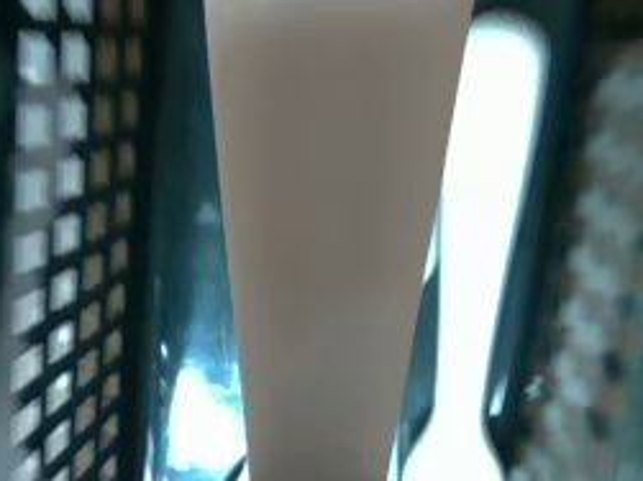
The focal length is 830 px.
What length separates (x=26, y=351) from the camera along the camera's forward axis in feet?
0.542

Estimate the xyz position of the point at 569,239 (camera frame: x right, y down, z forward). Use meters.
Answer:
(0.063, 0.000, 0.212)

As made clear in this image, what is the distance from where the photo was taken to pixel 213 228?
0.222m

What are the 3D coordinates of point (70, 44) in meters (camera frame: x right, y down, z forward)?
(-0.050, -0.039, 0.164)

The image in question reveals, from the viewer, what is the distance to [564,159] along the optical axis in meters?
0.209

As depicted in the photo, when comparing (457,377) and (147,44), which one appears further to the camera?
(457,377)

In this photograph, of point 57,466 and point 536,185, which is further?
point 536,185

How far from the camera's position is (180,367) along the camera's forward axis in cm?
23.3

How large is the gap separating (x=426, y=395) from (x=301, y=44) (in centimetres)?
16.7

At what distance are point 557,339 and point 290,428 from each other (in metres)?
0.148

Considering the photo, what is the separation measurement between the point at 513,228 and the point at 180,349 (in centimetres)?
9.6

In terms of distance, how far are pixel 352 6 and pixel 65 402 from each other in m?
0.142

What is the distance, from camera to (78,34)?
16.6 cm

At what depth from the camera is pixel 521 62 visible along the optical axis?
0.667ft

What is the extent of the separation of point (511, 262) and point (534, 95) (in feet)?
0.138

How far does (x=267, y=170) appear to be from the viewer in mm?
75

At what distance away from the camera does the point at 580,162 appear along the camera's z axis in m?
0.208

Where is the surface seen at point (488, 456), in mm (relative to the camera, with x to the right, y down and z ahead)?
(45, 59, 226)

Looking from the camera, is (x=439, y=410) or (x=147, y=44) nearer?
(x=147, y=44)

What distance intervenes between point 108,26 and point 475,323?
0.381ft

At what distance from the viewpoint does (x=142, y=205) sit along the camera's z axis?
21.4 centimetres
